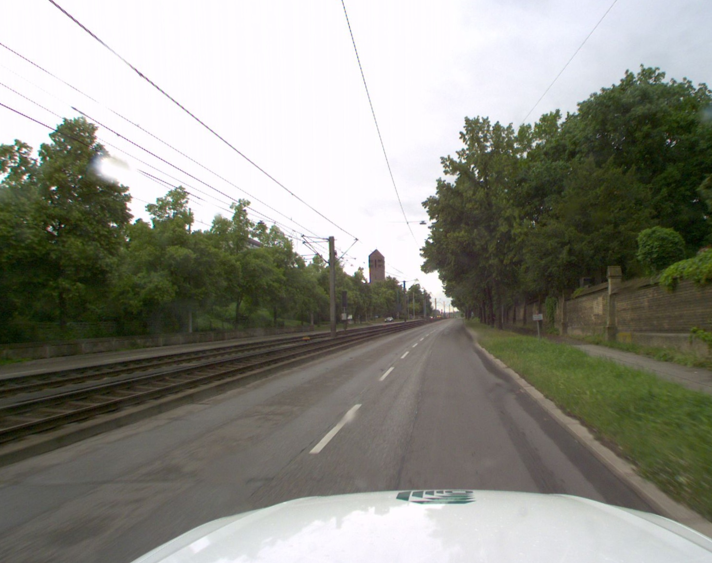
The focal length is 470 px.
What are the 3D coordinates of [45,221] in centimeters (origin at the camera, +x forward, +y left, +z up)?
(2716, 1555, 291)

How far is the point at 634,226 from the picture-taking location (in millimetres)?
23539

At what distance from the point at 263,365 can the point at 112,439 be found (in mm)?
8841

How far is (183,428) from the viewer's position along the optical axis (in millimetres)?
6858

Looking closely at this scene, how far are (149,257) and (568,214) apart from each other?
30.0 m

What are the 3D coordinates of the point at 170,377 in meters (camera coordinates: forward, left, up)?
(13.05, 4.70, -2.52)

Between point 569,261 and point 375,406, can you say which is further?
point 569,261

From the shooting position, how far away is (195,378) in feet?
43.7

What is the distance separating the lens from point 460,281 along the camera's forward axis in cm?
6090

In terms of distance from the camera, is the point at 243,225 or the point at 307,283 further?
the point at 307,283

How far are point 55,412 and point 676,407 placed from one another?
977 cm

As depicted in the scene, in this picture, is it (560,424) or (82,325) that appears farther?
(82,325)

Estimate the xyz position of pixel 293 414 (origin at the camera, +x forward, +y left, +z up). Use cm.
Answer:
(755, 93, -209)

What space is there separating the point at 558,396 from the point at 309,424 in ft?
12.8

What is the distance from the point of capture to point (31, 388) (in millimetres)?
11903

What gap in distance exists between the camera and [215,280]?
43.7m

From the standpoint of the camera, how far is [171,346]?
110 ft

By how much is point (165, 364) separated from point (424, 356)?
8.97 meters

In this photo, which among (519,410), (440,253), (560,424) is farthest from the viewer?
(440,253)

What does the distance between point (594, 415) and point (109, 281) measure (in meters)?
27.8

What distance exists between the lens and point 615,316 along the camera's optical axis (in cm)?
1682

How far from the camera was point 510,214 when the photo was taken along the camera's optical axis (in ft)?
100

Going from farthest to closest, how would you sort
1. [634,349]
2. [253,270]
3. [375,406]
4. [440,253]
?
[253,270], [440,253], [634,349], [375,406]
